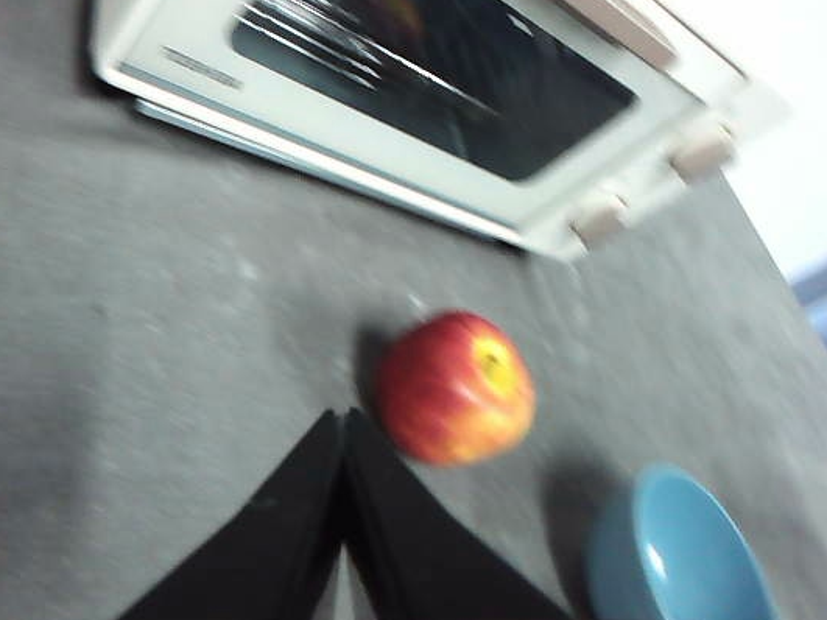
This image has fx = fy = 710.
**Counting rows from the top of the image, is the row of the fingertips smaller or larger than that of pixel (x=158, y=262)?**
Larger

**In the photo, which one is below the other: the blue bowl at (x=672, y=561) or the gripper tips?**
The blue bowl at (x=672, y=561)

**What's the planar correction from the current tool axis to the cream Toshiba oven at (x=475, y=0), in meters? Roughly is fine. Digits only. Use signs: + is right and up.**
0.06, 0.07

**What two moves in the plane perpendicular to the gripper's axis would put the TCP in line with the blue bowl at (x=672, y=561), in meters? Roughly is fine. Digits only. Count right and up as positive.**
0.20, -0.25

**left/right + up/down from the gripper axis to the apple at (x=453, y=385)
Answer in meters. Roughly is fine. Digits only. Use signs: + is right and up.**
0.05, -0.10

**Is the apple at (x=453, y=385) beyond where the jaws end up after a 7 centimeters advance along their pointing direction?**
Yep

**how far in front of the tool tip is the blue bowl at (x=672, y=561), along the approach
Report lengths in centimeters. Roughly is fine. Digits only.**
24

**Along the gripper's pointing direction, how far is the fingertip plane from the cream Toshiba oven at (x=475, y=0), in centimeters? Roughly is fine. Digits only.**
24

